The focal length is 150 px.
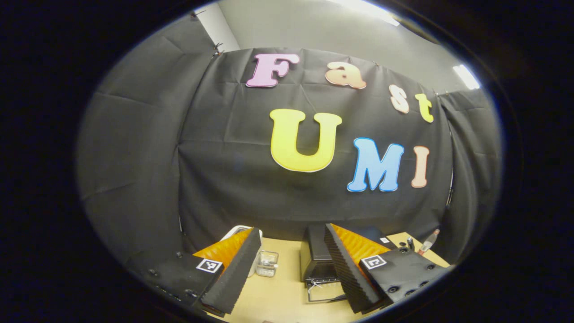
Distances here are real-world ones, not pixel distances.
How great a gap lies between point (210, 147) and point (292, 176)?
18.31 inches

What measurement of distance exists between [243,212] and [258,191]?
6.60 inches

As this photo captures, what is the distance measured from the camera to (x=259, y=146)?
0.690 m

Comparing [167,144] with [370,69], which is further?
[370,69]

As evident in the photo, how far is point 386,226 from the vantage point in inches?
26.64

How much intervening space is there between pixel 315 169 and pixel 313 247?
15.91 inches

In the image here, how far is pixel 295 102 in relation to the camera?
69.4 cm

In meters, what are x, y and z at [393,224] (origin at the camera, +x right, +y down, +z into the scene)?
(0.702, 0.456, 0.676)

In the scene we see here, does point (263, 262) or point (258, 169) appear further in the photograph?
point (258, 169)

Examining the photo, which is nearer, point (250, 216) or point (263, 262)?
point (263, 262)

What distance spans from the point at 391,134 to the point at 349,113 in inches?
12.12

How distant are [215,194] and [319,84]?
907mm

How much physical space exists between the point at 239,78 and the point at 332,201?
0.956 meters

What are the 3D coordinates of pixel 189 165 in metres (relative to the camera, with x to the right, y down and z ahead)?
(-0.538, 0.009, 0.664)

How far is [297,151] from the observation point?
0.693 m

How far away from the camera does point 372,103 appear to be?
0.668 meters

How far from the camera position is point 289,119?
686 mm

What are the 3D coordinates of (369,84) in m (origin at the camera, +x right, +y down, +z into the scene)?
(0.519, -0.569, 0.657)

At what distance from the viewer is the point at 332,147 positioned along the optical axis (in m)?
0.676

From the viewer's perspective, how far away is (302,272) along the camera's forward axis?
15.46 inches

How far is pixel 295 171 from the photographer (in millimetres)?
690
